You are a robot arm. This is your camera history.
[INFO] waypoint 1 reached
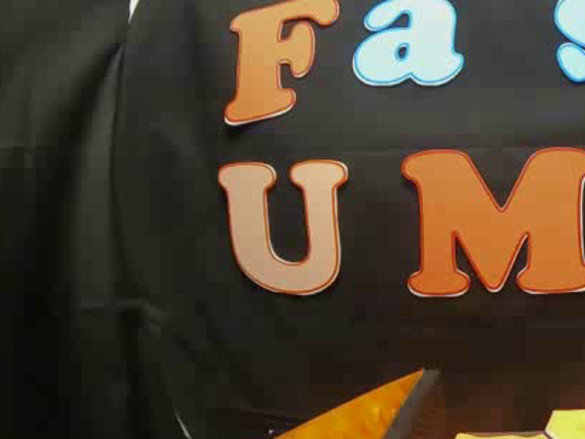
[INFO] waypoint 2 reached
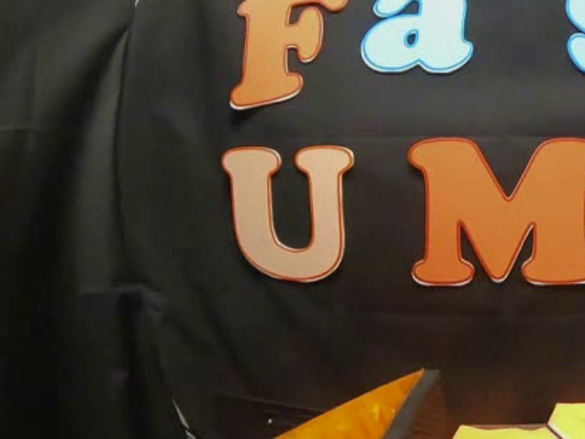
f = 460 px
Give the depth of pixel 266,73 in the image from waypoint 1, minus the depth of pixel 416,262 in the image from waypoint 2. 14.6 cm
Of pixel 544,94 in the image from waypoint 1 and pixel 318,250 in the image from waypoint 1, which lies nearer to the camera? pixel 544,94 in the image from waypoint 1
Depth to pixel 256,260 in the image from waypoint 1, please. 112.7 cm
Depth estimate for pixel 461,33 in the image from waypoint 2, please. 90.8 cm
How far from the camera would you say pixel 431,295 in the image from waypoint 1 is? 95.9 cm
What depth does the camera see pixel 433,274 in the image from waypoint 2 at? 94.9 cm
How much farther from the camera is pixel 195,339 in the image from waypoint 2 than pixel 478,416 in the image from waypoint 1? 24.5 cm
